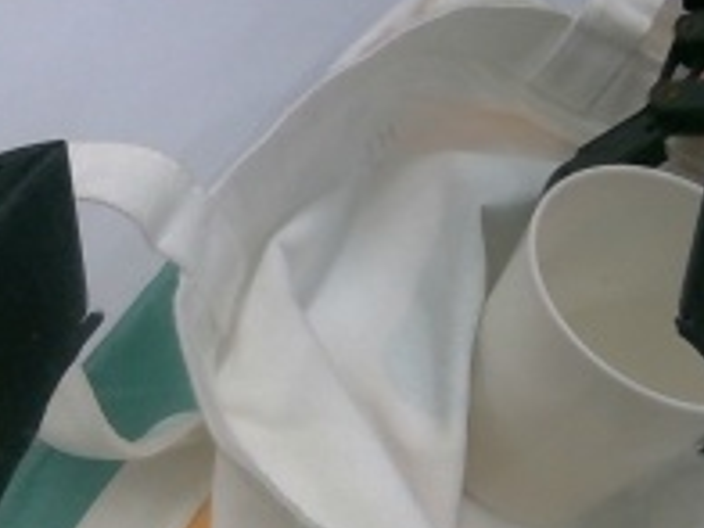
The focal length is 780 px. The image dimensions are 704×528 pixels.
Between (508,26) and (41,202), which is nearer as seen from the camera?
(41,202)

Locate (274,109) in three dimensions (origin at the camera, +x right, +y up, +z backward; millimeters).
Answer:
(-35, 70, -353)

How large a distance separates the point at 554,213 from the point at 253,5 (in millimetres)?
235

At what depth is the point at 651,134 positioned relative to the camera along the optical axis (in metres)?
0.24

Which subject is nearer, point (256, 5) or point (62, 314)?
point (62, 314)

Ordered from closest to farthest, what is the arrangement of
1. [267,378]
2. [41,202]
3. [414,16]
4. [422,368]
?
1. [41,202]
2. [267,378]
3. [422,368]
4. [414,16]

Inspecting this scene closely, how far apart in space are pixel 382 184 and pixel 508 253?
52 mm

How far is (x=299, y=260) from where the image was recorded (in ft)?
0.81

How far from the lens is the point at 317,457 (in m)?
0.19

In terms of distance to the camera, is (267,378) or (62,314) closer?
(62,314)

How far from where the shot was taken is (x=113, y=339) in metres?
0.24

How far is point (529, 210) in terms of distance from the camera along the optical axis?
28.9 centimetres

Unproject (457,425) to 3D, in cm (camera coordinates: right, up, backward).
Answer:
(3.2, -4.9, -23.7)

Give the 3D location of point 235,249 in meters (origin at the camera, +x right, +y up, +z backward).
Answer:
(-0.031, 0.004, -0.209)

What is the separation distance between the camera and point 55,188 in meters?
0.09

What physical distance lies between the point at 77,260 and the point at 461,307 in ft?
0.58

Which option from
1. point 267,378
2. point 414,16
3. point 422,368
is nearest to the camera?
point 267,378

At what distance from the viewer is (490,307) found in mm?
226

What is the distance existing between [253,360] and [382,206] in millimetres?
99

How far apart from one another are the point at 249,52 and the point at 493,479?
234mm

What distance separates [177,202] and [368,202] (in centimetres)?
10.6

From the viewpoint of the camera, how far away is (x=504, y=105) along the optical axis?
285 millimetres

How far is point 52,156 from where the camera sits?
0.309ft
